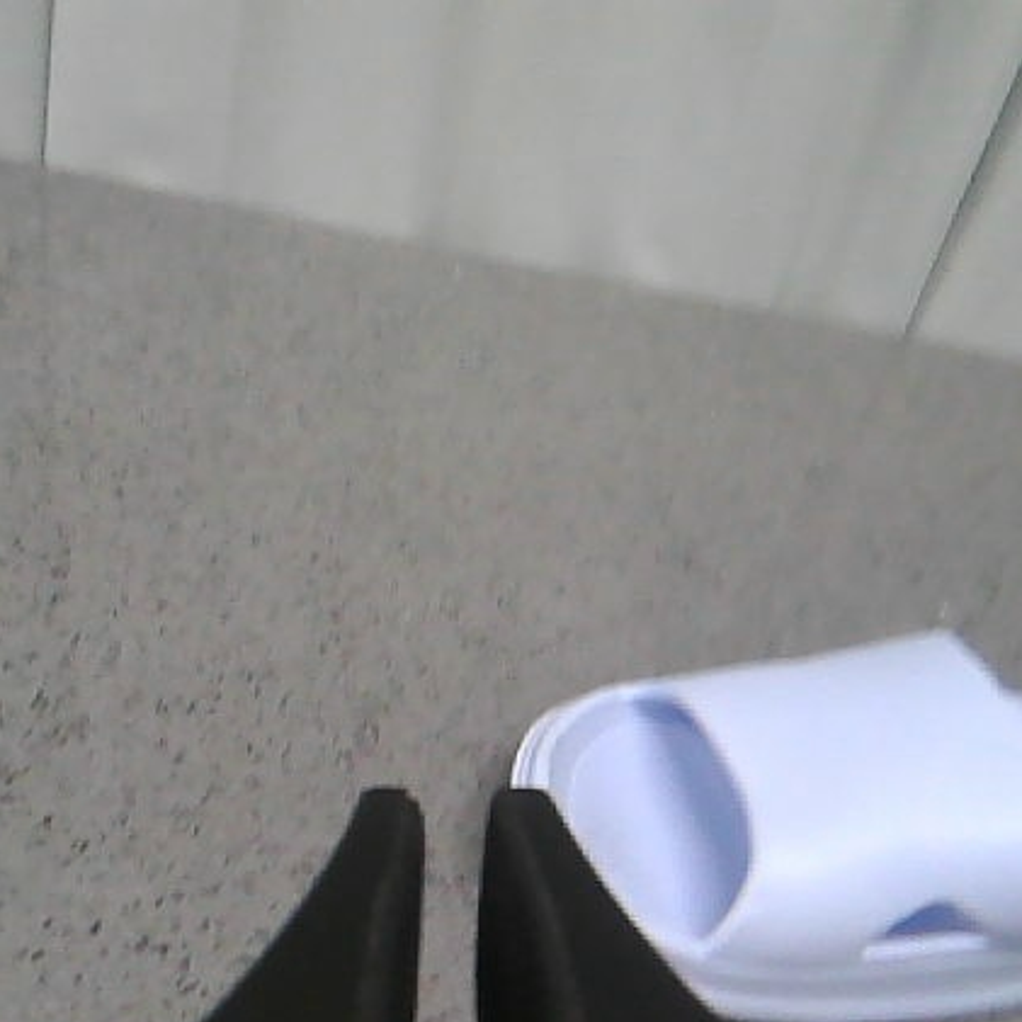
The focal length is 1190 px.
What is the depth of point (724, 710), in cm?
29.9
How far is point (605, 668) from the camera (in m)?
0.37
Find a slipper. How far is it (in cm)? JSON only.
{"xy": [865, 836], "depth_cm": 26.8}
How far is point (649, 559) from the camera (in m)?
0.41
